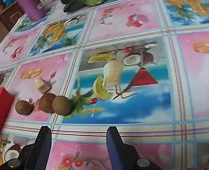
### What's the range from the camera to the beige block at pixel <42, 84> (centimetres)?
22.6

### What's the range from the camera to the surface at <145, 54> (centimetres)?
21.9

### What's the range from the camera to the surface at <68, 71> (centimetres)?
25.1

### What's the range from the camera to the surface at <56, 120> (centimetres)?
19.8

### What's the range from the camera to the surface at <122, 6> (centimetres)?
32.9

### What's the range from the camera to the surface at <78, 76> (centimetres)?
23.6

